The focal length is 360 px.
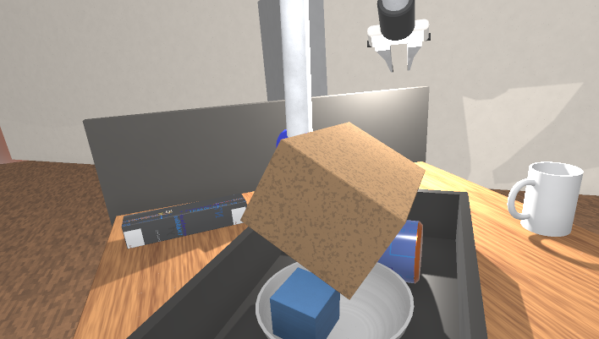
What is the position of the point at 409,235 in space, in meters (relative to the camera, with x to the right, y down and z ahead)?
(0.125, 0.076, 0.401)

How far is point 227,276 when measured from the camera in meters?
0.388

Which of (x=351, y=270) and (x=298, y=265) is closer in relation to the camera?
(x=351, y=270)

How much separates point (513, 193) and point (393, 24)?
36.3 cm

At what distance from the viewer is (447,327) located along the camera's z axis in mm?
353

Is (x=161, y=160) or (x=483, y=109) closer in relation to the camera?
(x=161, y=160)

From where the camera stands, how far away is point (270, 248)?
0.483 meters

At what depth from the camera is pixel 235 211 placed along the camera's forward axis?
620 millimetres

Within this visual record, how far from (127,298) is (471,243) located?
0.409 m

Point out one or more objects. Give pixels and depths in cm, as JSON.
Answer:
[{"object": "box", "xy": [334, 202], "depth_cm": 29.7}, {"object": "cube", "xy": [304, 310], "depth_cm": 29.8}, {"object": "mug", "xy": [548, 198], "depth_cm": 49.3}]

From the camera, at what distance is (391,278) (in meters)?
0.372

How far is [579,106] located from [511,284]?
2296mm

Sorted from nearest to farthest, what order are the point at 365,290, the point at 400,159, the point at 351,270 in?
the point at 351,270 → the point at 365,290 → the point at 400,159

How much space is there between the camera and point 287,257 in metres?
0.507

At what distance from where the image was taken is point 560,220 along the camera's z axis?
49.5 centimetres

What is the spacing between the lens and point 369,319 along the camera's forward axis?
1.209ft

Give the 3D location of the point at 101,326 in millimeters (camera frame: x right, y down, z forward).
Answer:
(-217, 174, 408)

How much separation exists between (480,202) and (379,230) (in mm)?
438
